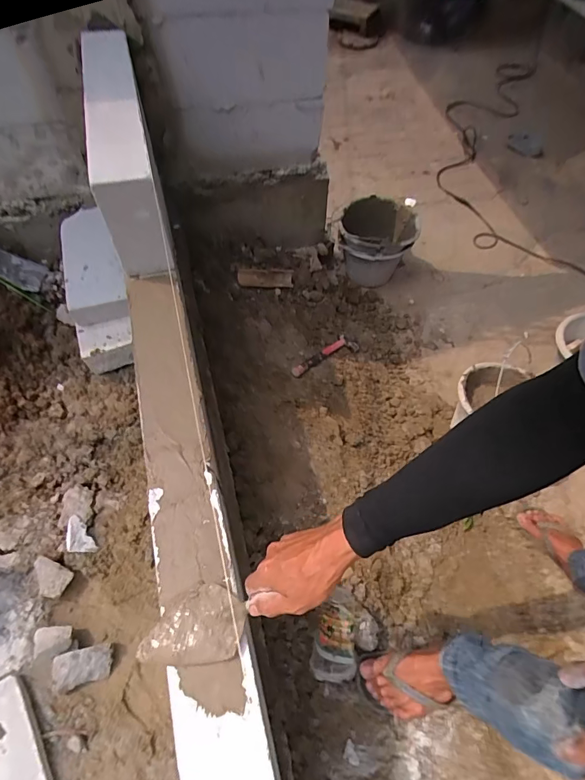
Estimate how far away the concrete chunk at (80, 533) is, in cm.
79.5
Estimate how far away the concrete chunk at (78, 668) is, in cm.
68.7
